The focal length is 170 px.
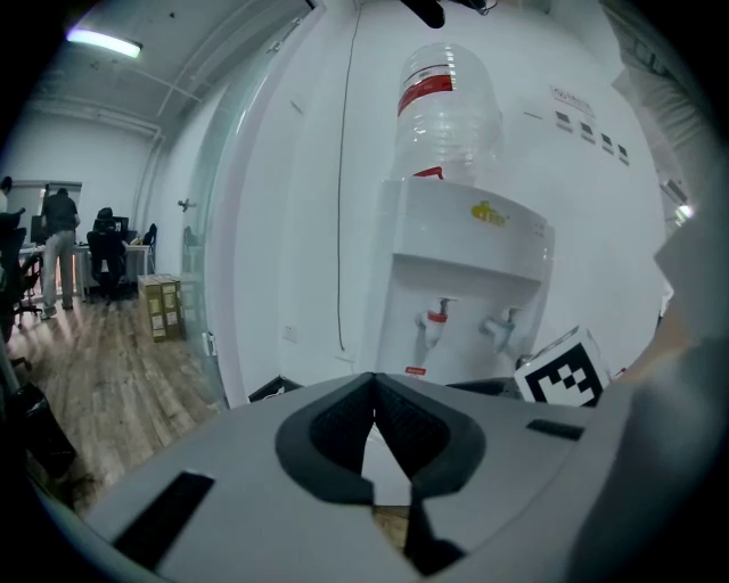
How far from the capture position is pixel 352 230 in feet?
1.900

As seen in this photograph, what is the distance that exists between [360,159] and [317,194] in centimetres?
20.7

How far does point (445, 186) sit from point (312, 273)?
55.6 cm

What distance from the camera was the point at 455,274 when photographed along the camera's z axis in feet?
0.765

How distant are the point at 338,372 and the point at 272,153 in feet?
3.079

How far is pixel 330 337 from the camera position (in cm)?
65.8

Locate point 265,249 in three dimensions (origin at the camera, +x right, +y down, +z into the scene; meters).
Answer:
(-0.402, -0.160, 0.622)

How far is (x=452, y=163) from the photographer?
26.8 centimetres

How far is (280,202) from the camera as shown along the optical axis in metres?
0.627

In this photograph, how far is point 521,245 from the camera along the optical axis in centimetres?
18.8

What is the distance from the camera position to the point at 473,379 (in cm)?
26.0

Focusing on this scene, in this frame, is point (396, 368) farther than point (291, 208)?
No

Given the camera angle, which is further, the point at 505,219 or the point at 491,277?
the point at 491,277

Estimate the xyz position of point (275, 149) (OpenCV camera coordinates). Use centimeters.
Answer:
(-36.5, -56.1, 52.5)

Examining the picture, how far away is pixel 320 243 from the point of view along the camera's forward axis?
0.618m

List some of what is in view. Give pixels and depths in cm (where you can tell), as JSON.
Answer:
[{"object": "red tap", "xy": [433, 323], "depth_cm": 19.7}, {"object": "clear bottle", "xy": [445, 115]}, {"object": "white water dispenser", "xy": [467, 268]}]

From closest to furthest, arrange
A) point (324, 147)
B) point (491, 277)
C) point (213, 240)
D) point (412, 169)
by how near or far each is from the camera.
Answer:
point (491, 277) → point (412, 169) → point (213, 240) → point (324, 147)

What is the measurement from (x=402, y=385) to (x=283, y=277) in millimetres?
719
